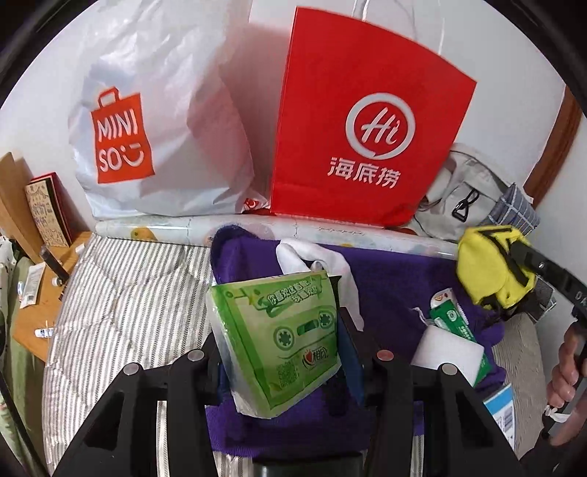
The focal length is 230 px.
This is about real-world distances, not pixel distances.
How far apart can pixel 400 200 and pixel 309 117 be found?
17.4 cm

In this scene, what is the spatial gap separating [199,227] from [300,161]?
0.142 m

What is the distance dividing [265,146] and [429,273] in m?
0.293

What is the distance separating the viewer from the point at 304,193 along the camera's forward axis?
11.44 inches

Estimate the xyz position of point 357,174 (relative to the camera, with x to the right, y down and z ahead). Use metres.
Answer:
(0.085, -0.101, 0.262)

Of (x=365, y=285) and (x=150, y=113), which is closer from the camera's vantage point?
(x=150, y=113)

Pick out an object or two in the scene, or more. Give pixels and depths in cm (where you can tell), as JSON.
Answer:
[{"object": "white Miniso plastic bag", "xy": [161, 120], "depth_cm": 14.7}, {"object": "purple garment", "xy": [396, 278], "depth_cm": 26.6}, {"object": "green tissue pack", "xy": [282, 341], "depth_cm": 8.5}, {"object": "white wall", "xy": [269, 13]}, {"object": "wooden side table", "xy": [40, 311]}, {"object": "book", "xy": [46, 212]}]

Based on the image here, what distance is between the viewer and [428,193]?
30.7 centimetres

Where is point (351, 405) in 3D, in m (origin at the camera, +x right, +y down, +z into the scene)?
(0.058, 0.143, 0.175)

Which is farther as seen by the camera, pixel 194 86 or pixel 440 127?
pixel 440 127

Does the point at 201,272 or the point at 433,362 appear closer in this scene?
the point at 433,362

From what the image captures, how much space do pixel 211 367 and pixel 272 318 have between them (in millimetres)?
31

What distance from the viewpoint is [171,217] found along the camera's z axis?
0.240m

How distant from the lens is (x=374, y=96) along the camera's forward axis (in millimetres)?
180

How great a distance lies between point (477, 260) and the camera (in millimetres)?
123

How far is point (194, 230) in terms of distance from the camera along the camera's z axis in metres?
0.244

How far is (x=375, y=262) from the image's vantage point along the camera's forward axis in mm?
259

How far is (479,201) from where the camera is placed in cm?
27.7
